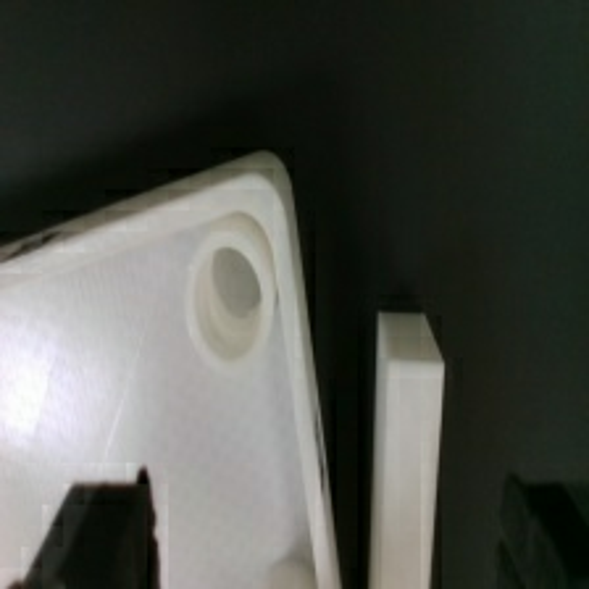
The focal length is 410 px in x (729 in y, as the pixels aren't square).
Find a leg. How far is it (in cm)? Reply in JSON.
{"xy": [403, 435], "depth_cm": 16.2}
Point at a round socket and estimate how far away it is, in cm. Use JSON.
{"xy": [232, 285], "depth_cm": 17.7}
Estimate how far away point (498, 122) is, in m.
0.17
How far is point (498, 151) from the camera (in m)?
0.17
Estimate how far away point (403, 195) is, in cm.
17.4
